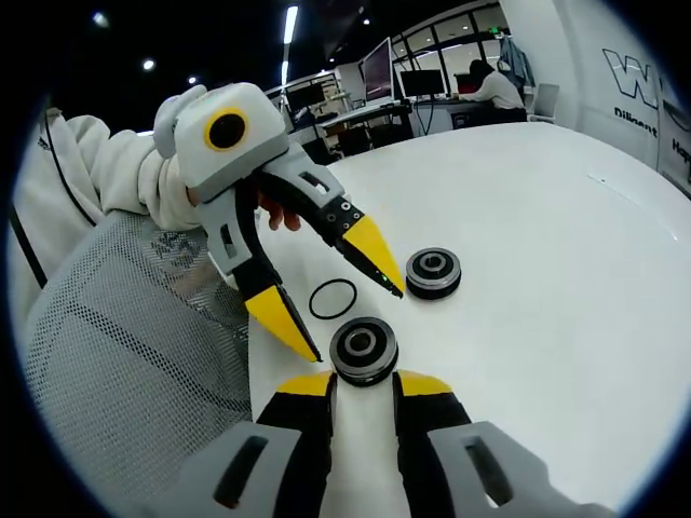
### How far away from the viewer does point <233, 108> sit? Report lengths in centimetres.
around 9.2 cm

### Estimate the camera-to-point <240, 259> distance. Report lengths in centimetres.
around 12.1 cm

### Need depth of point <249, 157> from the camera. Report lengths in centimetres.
around 12.6 cm

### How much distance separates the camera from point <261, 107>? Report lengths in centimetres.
around 10.5 cm

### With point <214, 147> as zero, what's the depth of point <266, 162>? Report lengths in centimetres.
around 3.9 cm

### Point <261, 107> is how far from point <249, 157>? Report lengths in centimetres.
around 3.4 cm

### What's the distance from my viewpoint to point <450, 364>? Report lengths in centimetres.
around 12.3 cm

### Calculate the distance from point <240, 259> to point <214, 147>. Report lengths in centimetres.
around 7.0 cm

